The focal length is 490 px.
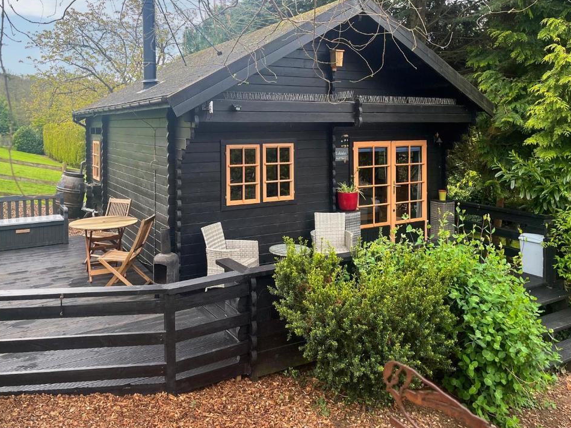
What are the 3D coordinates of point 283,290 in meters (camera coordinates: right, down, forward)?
(-0.02, 0.67, 4.23)

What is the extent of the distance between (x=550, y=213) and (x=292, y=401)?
226 inches

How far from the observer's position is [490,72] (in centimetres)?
873

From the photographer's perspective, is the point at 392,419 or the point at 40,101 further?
the point at 40,101

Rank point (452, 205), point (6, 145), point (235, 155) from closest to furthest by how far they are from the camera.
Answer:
point (6, 145) → point (235, 155) → point (452, 205)

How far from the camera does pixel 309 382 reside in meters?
4.40

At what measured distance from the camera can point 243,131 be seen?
7.02 metres

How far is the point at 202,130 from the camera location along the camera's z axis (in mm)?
6683

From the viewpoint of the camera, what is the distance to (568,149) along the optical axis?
754 centimetres

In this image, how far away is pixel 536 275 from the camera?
7.02 m

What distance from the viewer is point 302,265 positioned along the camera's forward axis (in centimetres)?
432

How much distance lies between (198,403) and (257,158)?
405 cm

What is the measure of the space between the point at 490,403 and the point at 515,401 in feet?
0.83

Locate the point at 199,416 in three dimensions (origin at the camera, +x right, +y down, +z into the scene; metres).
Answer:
(-0.66, 1.55, 3.71)

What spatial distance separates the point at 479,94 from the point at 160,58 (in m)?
10.8

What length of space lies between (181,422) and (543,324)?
15.5 ft

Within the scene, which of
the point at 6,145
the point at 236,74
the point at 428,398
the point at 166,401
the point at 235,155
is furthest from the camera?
the point at 235,155

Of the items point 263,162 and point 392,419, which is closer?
point 392,419

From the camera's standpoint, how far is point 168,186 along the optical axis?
259 inches

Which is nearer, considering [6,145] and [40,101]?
[6,145]

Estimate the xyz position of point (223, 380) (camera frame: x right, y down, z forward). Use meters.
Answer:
(-0.54, 1.45, 4.23)

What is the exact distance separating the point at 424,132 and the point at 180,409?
6864 mm

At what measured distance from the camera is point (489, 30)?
28.7ft
